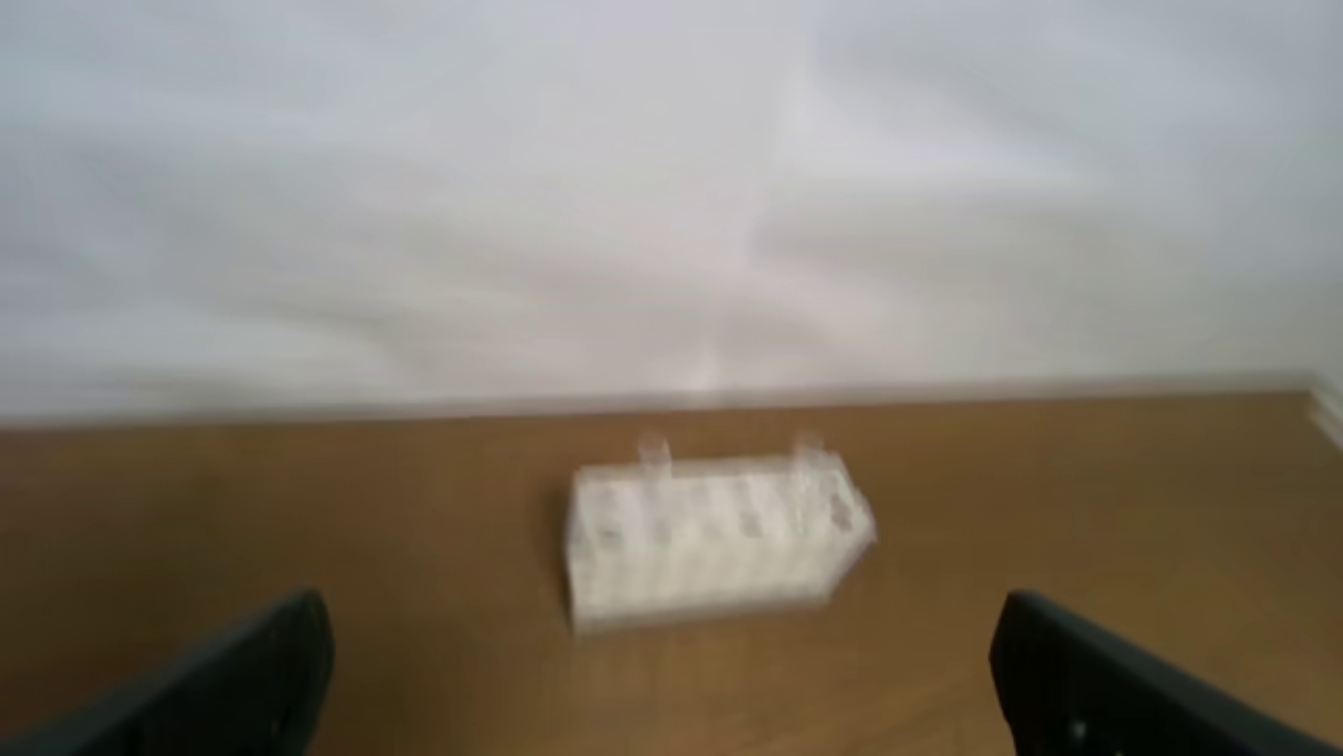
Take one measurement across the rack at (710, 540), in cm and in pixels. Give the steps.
True size ~ 18.7 cm
Edge pixels: (566, 545), (868, 505)
Size in the image = sqrt((868 - 566)**2 + (545 - 505)**2) = 305 px
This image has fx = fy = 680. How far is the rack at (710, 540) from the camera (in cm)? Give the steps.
Depth = focal length * true size / size in the image = 680 * 18.7 / 305 = 41.7 cm
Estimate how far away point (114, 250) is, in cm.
38.7
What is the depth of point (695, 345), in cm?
54.7
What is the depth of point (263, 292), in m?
0.428
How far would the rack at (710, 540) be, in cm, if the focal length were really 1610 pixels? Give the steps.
Depth = focal length * true size / size in the image = 1610 * 18.7 / 305 = 98.7 cm
